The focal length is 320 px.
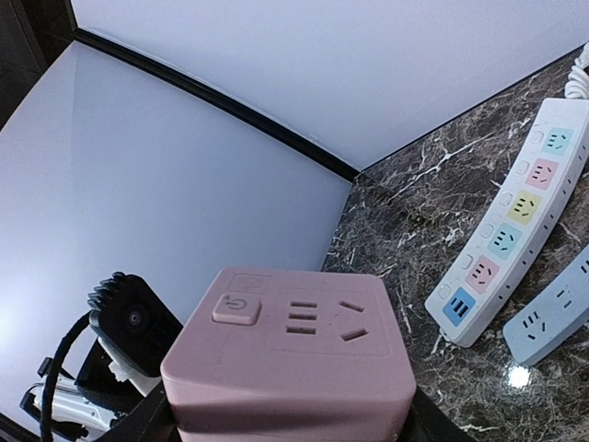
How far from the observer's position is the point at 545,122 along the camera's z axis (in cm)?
26.3

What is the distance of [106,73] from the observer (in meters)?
0.706

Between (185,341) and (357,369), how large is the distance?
44 mm

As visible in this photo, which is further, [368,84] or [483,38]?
[368,84]

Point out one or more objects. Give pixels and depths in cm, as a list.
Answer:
- blue-grey strip (552, 322): 18.4 cm
- white power strip (515, 230): 26.1 cm

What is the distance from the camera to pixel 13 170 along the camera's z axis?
0.582 metres

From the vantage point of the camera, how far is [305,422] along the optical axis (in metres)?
0.063

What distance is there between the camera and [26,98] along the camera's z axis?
0.613 meters

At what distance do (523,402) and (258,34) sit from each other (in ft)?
2.268

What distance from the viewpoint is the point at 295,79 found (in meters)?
0.635

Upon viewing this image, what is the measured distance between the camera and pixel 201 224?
2.399 ft

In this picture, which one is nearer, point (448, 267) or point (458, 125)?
point (448, 267)

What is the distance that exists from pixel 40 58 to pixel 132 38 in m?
2.500

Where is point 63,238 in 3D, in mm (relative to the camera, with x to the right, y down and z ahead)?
(-518, 38, 611)

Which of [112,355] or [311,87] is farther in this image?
[311,87]

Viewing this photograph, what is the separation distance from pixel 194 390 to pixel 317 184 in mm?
811

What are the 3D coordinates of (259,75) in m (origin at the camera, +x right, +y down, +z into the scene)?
(-0.061, -0.332, 0.665)

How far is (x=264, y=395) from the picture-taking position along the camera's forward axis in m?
0.062
